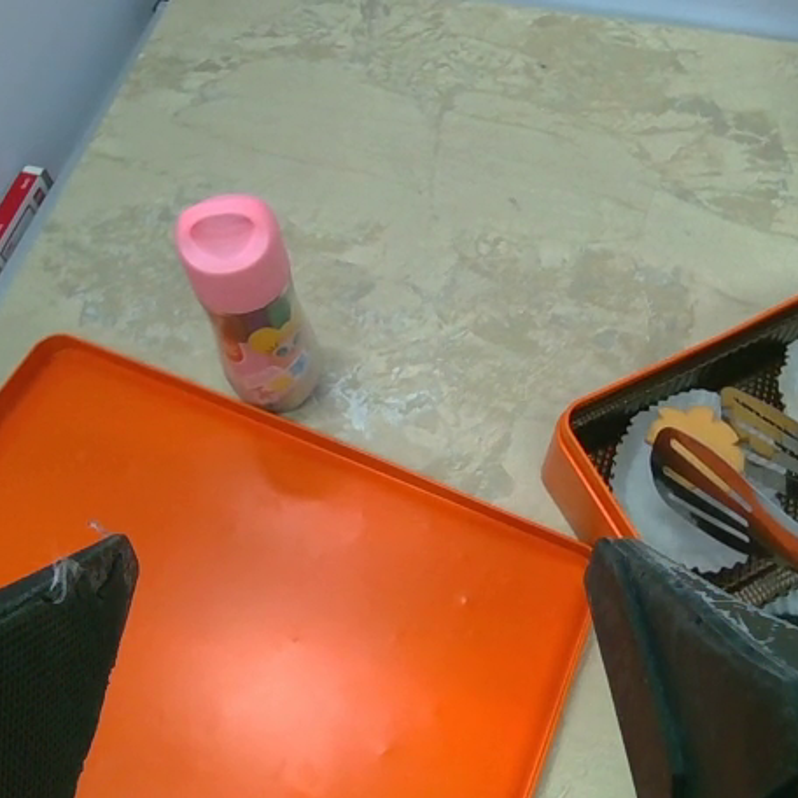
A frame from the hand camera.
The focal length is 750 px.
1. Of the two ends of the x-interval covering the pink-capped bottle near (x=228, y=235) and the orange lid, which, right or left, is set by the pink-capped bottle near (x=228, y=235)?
left
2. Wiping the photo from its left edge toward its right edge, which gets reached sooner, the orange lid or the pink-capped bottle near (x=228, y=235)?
the pink-capped bottle
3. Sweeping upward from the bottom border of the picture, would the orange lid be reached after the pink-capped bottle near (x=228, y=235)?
no
